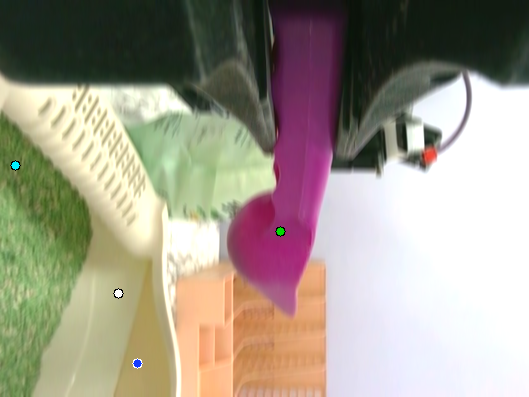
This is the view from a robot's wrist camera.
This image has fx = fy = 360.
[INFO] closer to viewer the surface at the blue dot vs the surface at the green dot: The surface at the green dot
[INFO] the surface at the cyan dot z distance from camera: 30.5 cm
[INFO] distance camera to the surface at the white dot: 36.8 cm
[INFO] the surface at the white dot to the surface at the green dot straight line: 25.7 cm
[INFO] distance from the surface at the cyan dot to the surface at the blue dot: 19.5 cm
